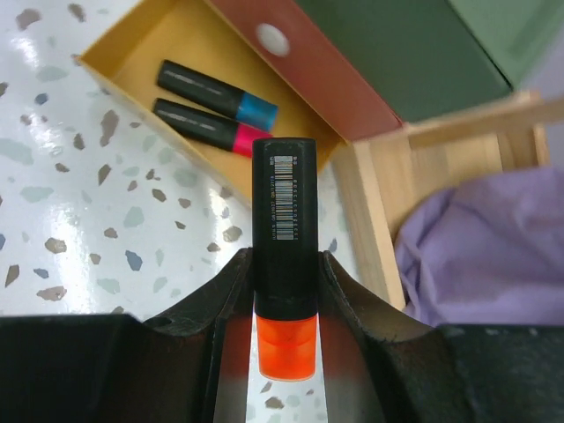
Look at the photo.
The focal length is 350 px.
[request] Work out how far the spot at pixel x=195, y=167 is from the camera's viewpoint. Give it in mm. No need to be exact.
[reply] 314 mm
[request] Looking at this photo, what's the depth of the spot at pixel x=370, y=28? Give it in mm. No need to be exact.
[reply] 162 mm
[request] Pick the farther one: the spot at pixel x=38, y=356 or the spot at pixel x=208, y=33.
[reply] the spot at pixel x=208, y=33
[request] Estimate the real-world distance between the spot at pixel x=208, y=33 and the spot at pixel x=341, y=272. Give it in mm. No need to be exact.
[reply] 281 mm
